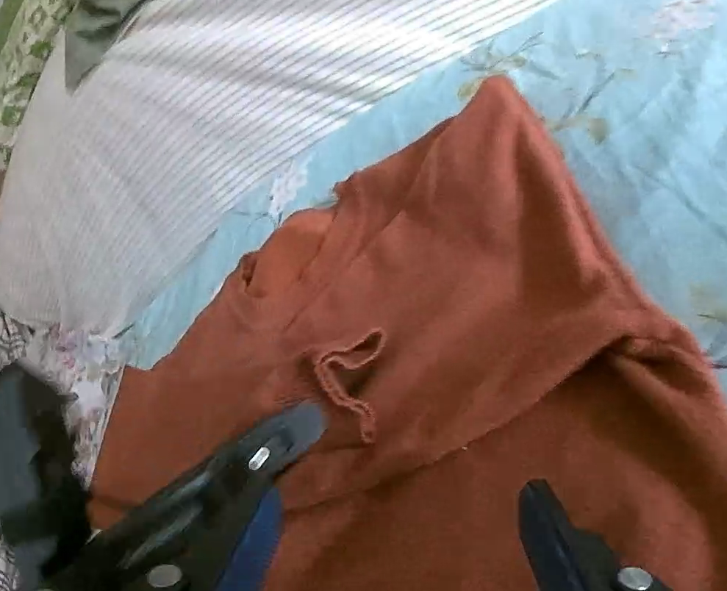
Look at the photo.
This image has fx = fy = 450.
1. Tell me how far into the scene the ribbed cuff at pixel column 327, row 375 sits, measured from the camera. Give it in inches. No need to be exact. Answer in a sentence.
The camera sees the ribbed cuff at pixel column 327, row 375 at a depth of 9 inches.
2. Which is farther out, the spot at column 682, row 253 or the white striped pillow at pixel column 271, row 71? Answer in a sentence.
Of the spot at column 682, row 253 and the white striped pillow at pixel column 271, row 71, the one sitting further away is the white striped pillow at pixel column 271, row 71.
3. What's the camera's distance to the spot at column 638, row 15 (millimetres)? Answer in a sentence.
From where the picture was taken, the spot at column 638, row 15 is about 238 millimetres away.
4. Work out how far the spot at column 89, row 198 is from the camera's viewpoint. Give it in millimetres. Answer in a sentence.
Measured from the camera, the spot at column 89, row 198 is 519 millimetres away.
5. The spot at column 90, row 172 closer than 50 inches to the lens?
Yes
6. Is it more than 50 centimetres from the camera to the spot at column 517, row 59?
No
